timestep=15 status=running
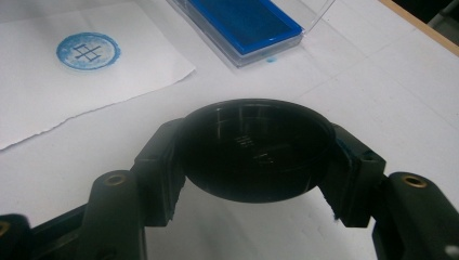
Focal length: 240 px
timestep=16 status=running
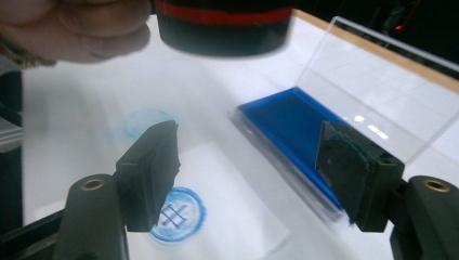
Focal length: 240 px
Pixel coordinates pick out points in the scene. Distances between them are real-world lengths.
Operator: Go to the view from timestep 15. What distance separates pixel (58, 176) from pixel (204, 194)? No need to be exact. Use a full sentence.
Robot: Taking depth into account, pixel (58, 176) and pixel (204, 194) are 79 mm apart.
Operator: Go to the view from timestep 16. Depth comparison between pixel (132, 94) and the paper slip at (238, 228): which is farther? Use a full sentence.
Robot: Checking pixel (132, 94) against the paper slip at (238, 228), the farther from the camera turns out to be pixel (132, 94).
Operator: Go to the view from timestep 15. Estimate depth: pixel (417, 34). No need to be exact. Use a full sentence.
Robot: Along the camera's viewing axis, pixel (417, 34) is 327 mm out.
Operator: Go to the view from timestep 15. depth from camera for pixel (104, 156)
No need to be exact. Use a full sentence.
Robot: The distance between the lens and pixel (104, 156) is 137 mm.
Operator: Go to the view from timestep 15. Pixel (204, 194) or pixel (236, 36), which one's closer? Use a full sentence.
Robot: The nearer to the camera, of pixel (236, 36) and pixel (204, 194), is pixel (204, 194).
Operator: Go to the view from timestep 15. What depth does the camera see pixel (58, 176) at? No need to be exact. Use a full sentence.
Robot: Measured from the camera, pixel (58, 176) is 126 mm away.
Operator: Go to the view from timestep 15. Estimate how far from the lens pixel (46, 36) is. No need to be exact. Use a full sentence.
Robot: Along the camera's viewing axis, pixel (46, 36) is 176 mm out.
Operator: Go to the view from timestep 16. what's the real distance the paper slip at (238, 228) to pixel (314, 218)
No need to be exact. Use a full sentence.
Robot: A string stretched from the paper slip at (238, 228) to pixel (314, 218) would measure 58 mm.
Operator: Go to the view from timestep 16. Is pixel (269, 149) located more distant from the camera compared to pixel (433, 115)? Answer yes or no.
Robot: No
